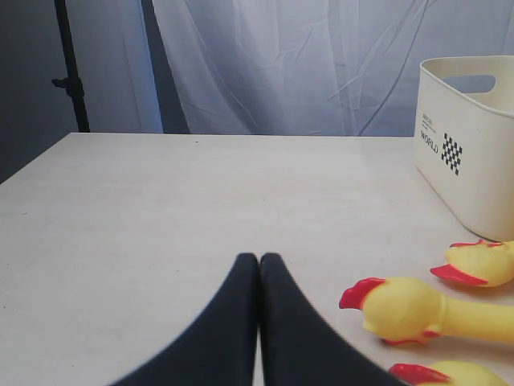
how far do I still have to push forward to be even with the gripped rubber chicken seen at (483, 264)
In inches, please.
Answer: 7.8 inches more.
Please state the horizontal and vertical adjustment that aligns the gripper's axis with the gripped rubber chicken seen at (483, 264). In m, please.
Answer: It's 0.195 metres to the right and 0.123 metres down.
